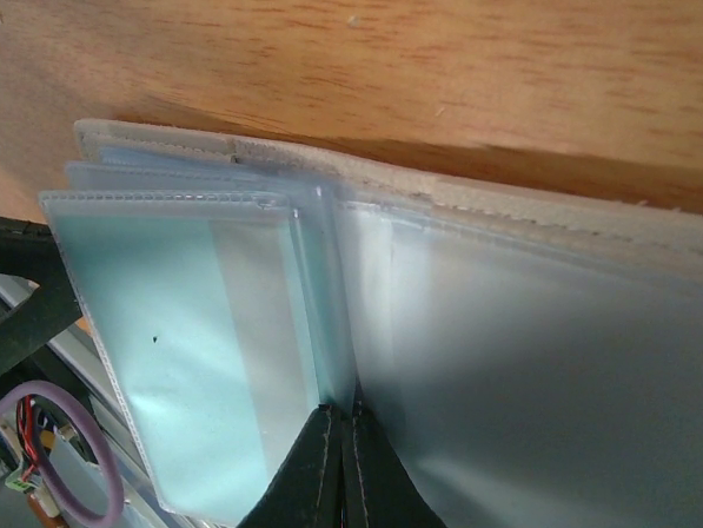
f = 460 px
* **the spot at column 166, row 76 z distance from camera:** 9.1 cm.
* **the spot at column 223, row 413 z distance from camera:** 10.0 cm.
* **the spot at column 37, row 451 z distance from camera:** 26.7 cm.
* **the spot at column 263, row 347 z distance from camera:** 8.6 cm.
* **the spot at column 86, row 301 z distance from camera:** 9.5 cm.
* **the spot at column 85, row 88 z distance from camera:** 11.4 cm.
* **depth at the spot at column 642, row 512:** 6.2 cm.
